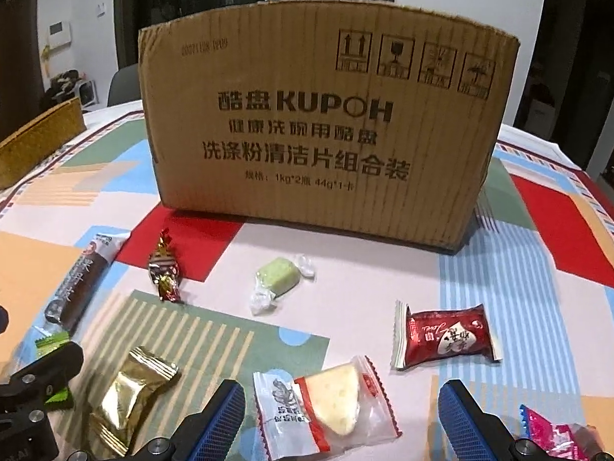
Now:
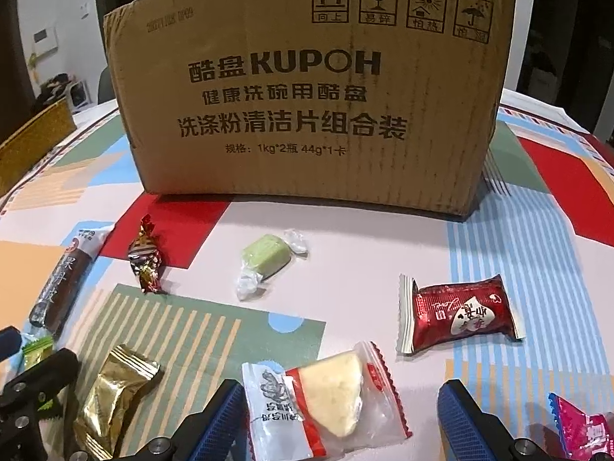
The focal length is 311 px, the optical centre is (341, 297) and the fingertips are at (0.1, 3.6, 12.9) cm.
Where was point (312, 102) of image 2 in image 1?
[328, 141]
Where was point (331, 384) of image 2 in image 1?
[333, 391]
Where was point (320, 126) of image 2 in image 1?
[333, 164]
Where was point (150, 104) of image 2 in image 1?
[178, 124]
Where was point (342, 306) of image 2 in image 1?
[344, 325]
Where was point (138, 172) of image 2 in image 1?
[157, 185]
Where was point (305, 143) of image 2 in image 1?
[318, 177]
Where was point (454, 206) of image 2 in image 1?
[446, 241]
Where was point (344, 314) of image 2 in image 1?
[346, 332]
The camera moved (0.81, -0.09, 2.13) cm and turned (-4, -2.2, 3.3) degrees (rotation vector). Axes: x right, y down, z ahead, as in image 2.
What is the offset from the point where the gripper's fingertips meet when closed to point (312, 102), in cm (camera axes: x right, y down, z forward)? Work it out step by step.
Same point in image 1: (328, 141)
Lens distortion: too large to triangulate
Depth by eye ≈ 13.6 cm
Right of the camera ≈ -1.5 cm
Down from the camera ≈ -10.0 cm
From the fingertips = (right, down, depth) - fingertips = (-1.5, -10.0, 13.6) - (0.1, 3.6, 12.9) = (-1.6, -13.6, 0.7) cm
Would closing now pinch that exact spot? no
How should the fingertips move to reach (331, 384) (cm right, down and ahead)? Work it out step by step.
Same point in image 1: (333, 391)
Lens distortion: small
Corrected for the turn = (333, 391) rotated by (4, 2.2, -3.3) degrees = (350, 368)
Disparity in x = 350 - 331 = 19 px
Pixels from centre = 350 - 341 = 9 px
Depth = (focal length × move right - pixels from centre × move ahead) / disparity = (311 × 0.81 - 9 × 2.13) / 19 = (251.91 - 19.17) / 19 = 232.74 / 19 = 12.2 cm
Right of the camera = (x - centre x) × depth / focal length = (331 - 341) × 12.2 / 311 = -0.4 cm
Down from the camera = (y - centre y) × depth / focal length = (384 - 297) × 12.2 / 311 = 3.4 cm
From the fingertips = (right, down, depth) - fingertips = (-0.4, 3.4, 12.2) - (0.1, 3.6, 12.9) = (-0.5, -0.2, -0.7) cm
Would closing now pinch that exact spot? yes
